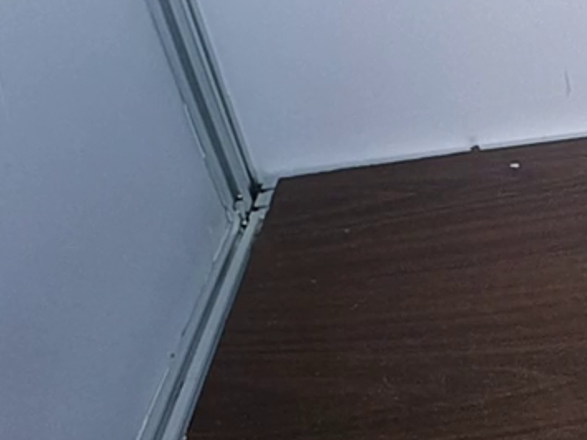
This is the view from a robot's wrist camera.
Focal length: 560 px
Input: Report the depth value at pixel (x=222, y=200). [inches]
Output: ~20.3 in.
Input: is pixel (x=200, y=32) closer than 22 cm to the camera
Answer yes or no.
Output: No.
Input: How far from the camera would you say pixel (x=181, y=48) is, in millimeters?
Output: ~456 mm.
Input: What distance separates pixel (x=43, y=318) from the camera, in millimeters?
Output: ~271 mm.
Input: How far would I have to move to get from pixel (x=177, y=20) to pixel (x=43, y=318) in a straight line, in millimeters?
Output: ~283 mm.
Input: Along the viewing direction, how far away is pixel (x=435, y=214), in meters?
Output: ~0.393 m.
